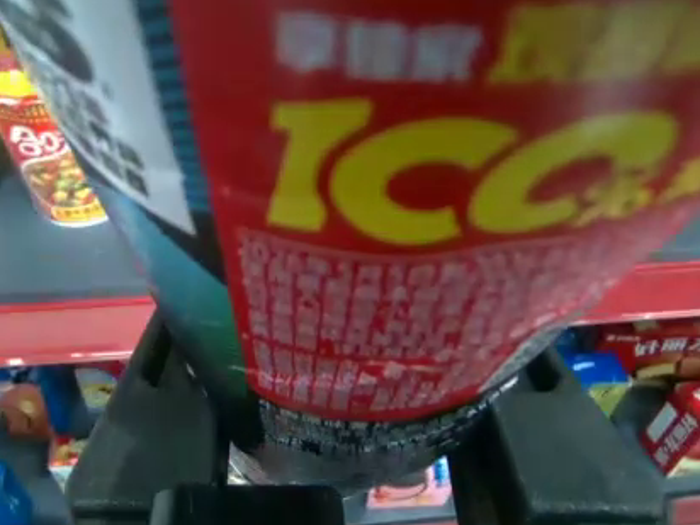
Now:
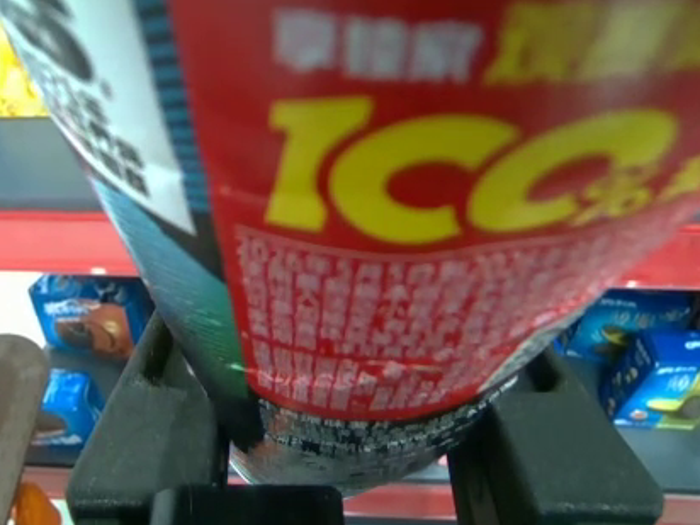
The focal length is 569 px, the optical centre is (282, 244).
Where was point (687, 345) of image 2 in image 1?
[575, 367]
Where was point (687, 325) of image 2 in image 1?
[575, 348]
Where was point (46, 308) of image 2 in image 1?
out of view
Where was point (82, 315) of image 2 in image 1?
out of view
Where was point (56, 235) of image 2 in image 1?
out of view
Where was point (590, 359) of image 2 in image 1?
hidden
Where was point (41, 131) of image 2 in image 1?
out of view
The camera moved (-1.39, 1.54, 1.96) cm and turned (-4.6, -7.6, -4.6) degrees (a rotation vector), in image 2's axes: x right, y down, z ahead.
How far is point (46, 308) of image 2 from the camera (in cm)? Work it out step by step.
In image 1: out of view, so can't triangulate
Depth by eye ≈ 66.1 cm
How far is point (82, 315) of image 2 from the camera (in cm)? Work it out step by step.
In image 1: out of view, so can't triangulate
Depth by eye ≈ 66.1 cm
